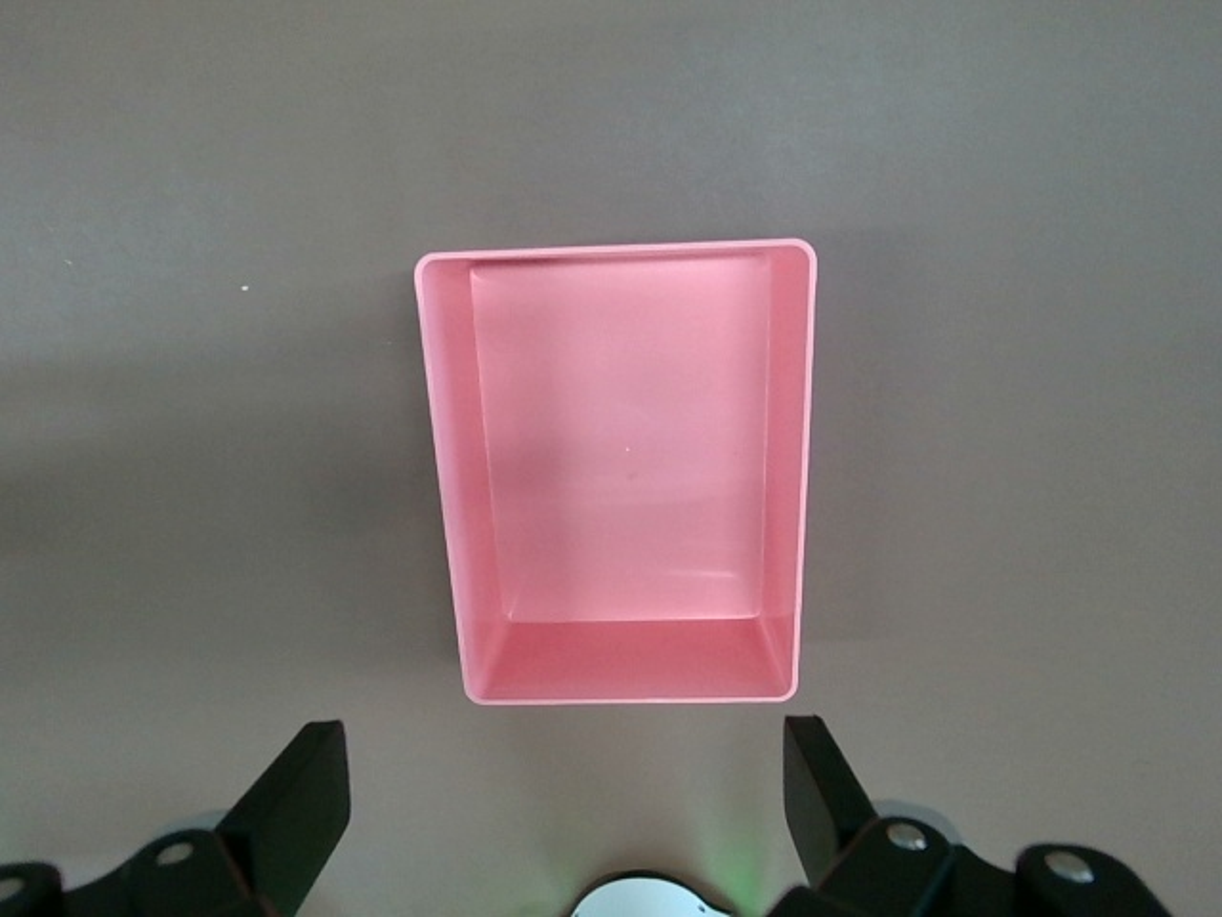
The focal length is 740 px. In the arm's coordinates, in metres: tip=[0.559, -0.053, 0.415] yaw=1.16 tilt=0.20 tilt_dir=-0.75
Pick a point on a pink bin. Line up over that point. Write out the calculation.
Pink bin: at (621, 440)
Spot straight below the gripper: (631, 374)
Offset right in the image: about -0.009 m
Offset up in the image: about -0.053 m
Image right, in the arm's axes = (cos(yaw), sin(yaw)) = (cos(1.16), sin(1.16)) = (0.399, 0.917)
Image up, in the arm's axes = (-sin(yaw), cos(yaw)) = (-0.917, 0.399)
Move = offset right * image right + offset up * image up = -0.009 * (0.399, 0.917) + (-0.053) * (-0.917, 0.399) = (0.045, -0.029) m
Goal = tip + move = (0.559, -0.053) + (0.045, -0.029) = (0.604, -0.082) m
Length of the move = sqrt(0.045^2 + (-0.029)^2) = 0.054 m
Lined up before moving (within 0.02 m)? 0.054 >= 0.02, so no
